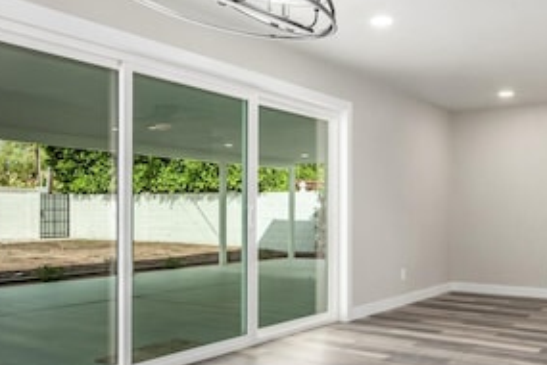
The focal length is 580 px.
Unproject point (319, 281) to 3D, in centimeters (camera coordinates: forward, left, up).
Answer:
(588, -48, -101)

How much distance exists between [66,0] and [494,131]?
6248 millimetres

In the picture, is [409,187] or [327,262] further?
[409,187]

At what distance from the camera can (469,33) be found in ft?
15.9

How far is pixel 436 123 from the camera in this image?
314 inches

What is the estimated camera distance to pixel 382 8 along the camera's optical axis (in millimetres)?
4288

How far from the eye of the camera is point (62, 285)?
3.63 meters

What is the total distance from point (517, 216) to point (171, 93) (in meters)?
5.47

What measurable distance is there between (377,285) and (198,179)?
288 centimetres

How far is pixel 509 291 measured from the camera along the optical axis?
7781mm

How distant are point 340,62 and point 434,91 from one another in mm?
1791

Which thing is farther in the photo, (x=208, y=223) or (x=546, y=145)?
(x=546, y=145)

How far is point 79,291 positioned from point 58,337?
0.31 meters

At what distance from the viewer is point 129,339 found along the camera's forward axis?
3.88 m

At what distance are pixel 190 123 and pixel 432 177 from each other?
4392 mm

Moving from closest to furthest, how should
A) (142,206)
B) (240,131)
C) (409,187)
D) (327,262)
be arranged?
(142,206) → (240,131) → (327,262) → (409,187)

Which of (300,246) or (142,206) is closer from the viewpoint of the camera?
(142,206)

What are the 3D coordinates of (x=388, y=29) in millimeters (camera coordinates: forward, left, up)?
(4771, -937, 1222)

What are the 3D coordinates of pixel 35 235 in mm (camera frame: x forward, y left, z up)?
(3498, 1404, -319)

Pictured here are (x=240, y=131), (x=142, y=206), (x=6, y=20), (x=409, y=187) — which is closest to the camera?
(x=6, y=20)

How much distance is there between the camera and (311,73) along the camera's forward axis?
18.2 ft

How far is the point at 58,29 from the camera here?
3.49 m

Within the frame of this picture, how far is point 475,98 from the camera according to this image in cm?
748
